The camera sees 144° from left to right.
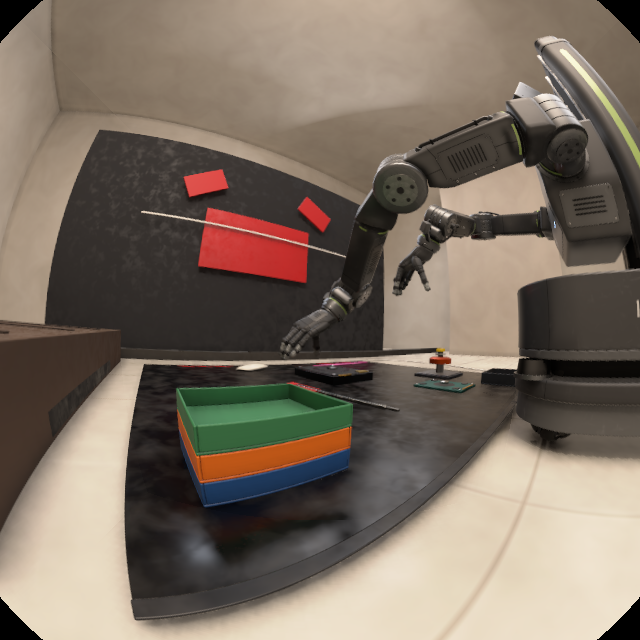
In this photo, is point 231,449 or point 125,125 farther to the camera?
point 125,125

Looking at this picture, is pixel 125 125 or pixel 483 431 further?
pixel 125 125

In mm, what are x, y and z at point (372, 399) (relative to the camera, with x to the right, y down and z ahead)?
(124, 188, 576)

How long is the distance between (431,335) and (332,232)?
2.059 metres

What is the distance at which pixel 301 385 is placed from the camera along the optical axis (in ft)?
2.011

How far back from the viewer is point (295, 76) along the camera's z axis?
63.97 inches

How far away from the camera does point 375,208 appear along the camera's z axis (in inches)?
16.32

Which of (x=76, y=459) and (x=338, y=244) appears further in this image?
(x=338, y=244)

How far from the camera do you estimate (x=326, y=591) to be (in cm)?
9.3

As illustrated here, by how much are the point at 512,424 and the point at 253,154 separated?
11.462 feet

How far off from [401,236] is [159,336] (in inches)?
136.79

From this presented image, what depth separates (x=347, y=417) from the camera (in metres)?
0.250

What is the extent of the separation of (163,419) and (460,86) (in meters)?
3.112

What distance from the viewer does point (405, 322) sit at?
136.85 inches

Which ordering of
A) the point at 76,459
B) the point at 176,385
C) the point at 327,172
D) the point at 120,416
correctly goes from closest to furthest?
the point at 76,459, the point at 120,416, the point at 176,385, the point at 327,172

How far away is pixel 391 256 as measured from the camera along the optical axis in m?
3.733

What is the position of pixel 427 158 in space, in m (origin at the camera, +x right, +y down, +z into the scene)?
(0.165, -0.248, 0.314)

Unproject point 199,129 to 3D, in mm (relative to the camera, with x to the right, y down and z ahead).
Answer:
(-1456, -2302, 2238)

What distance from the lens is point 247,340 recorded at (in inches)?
56.48

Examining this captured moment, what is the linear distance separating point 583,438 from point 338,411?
0.417 m

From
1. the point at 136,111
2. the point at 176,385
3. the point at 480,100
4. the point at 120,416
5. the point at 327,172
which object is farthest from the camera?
the point at 327,172

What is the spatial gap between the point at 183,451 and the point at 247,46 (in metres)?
2.715

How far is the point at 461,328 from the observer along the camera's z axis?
7.497 ft
